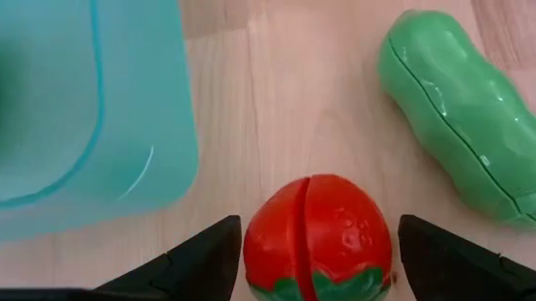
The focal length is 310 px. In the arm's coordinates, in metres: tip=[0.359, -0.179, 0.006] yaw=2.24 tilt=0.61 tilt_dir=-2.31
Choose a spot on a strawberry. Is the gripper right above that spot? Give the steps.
Strawberry: pixel (318, 251)
Spot straight below the gripper: (314, 232)
Error right in the image ~ 0.002 m
Error up in the image ~ -0.008 m
Image right, in the arm's axes = (cos(yaw), sin(yaw)) = (cos(2.24), sin(2.24)) = (-0.620, 0.784)
Image up, in the arm's axes = (-sin(yaw), cos(yaw)) = (-0.784, -0.620)
Move = error right * image right + error up * image up = 0.002 * (-0.620, 0.784) + (-0.008) * (-0.784, -0.620) = (0.005, 0.007) m
New position = tip + move = (0.359, -0.179) + (0.005, 0.007) = (0.364, -0.172) m
Distance to move = sqrt(0.005**2 + 0.007**2) = 0.009 m
Lined up (within 0.02 m)? 0.009 < 0.02, so yes
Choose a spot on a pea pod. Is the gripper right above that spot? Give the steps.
Pea pod: pixel (476, 120)
Spot straight below the gripper: (314, 232)
Error right in the image ~ 0.047 m
Error up in the image ~ 0.028 m
Image right, in the arm's axes = (cos(yaw), sin(yaw)) = (cos(2.24), sin(2.24)) = (-0.620, 0.784)
Image up, in the arm's axes = (-sin(yaw), cos(yaw)) = (-0.784, -0.620)
Move = error right * image right + error up * image up = 0.047 * (-0.620, 0.784) + 0.028 * (-0.784, -0.620) = (-0.051, 0.019) m
New position = tip + move = (0.359, -0.179) + (-0.051, 0.019) = (0.308, -0.160) m
Distance to move = sqrt((-0.051)**2 + 0.019**2) = 0.054 m
Lined up (within 0.02 m)? 0.054 >= 0.02, so no
